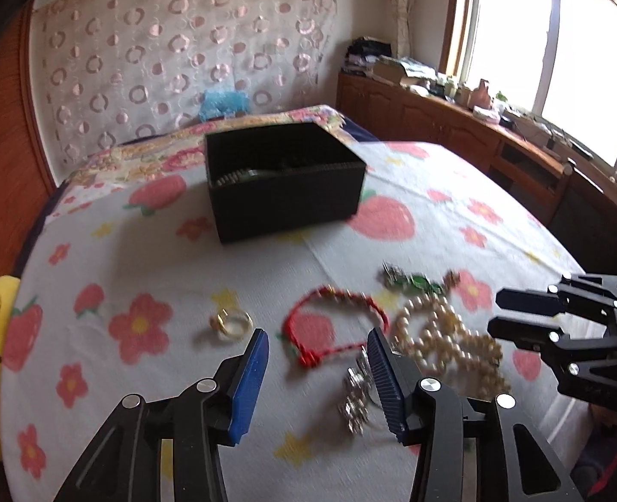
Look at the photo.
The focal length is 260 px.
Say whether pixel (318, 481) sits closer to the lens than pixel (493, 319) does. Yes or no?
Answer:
Yes.
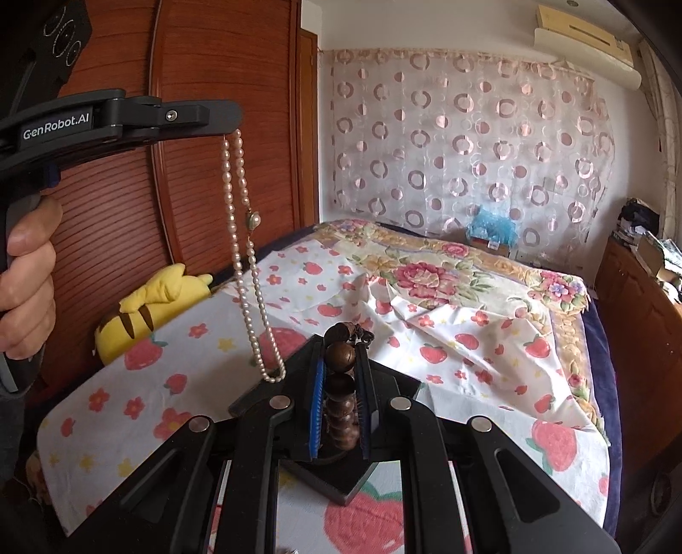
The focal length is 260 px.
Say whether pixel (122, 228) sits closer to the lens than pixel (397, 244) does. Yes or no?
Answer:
Yes.
